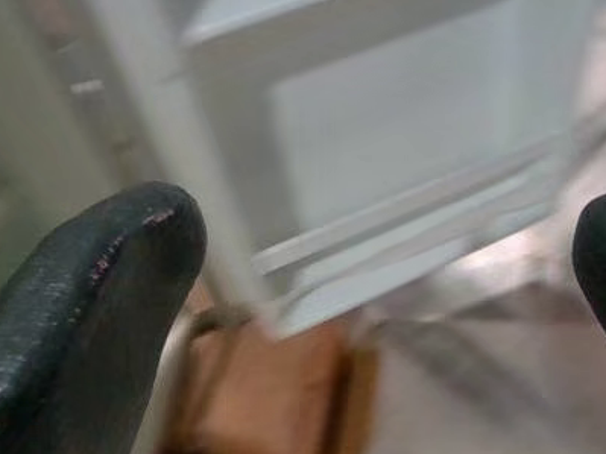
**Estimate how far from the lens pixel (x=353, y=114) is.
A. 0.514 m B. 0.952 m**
A

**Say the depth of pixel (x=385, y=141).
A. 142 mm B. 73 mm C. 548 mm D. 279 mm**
C

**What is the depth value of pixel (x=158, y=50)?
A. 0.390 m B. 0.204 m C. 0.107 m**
A

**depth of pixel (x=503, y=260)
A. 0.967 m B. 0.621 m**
A

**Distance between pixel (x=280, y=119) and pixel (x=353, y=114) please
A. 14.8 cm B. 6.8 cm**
B

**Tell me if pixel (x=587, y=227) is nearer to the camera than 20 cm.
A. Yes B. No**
A

